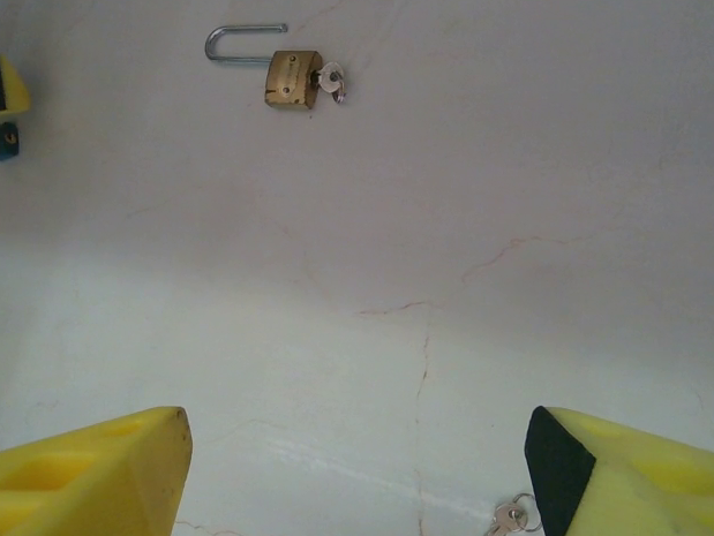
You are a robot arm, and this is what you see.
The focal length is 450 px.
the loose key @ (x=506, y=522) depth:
8 inches
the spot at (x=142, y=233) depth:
11 inches
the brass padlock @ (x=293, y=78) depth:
9 inches
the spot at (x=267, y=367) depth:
10 inches
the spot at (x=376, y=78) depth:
9 inches
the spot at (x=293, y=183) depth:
10 inches
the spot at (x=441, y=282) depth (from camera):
9 inches
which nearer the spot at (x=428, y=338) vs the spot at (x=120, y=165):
the spot at (x=428, y=338)
